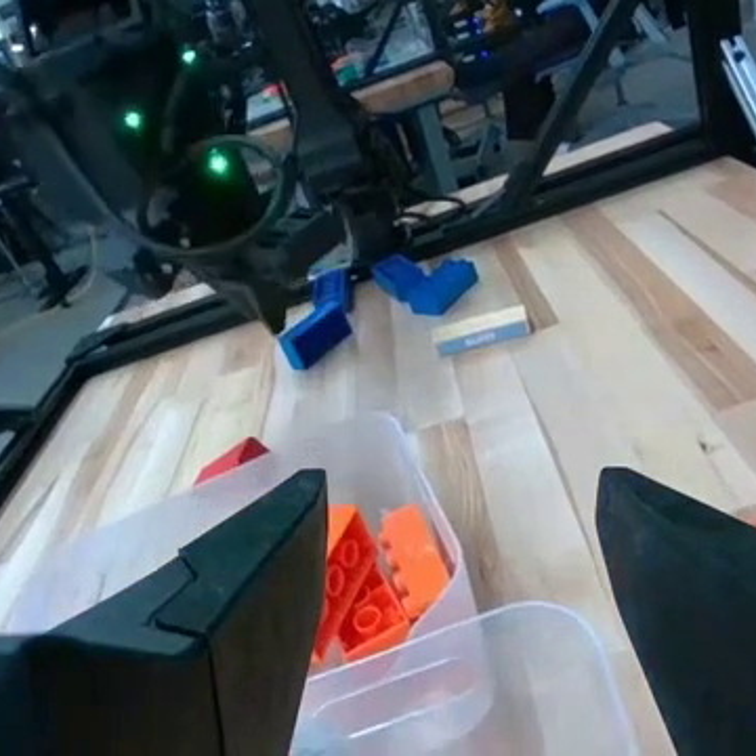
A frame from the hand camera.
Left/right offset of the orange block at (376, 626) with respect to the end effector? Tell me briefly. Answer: 0.021 metres to the left, roughly.
